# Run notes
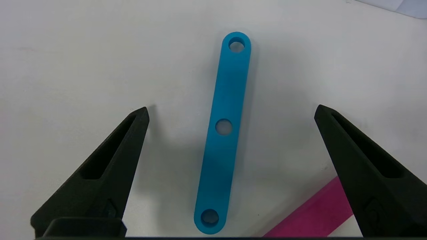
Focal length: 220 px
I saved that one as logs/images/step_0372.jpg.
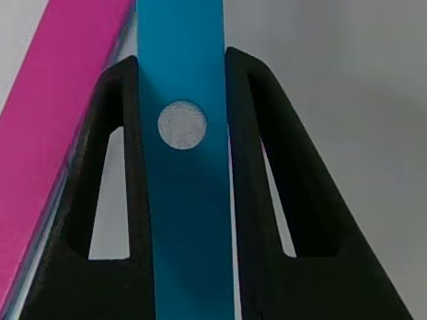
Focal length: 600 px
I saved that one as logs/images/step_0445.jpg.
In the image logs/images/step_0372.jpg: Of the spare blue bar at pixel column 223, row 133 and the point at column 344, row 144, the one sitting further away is the spare blue bar at pixel column 223, row 133.
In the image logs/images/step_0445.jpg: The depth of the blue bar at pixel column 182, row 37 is 12.8 cm.
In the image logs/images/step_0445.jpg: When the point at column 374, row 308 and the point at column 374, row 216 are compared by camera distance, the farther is the point at column 374, row 216.
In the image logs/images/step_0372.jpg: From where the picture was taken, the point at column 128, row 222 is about 12.6 cm away.
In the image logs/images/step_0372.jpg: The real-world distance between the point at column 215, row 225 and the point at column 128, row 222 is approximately 5.2 cm.
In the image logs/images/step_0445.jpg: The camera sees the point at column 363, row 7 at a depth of 16.1 cm.
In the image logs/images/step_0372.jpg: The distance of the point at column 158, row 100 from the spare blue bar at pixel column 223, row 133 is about 4.6 cm.
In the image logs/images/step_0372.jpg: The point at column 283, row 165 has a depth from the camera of 12.9 cm.
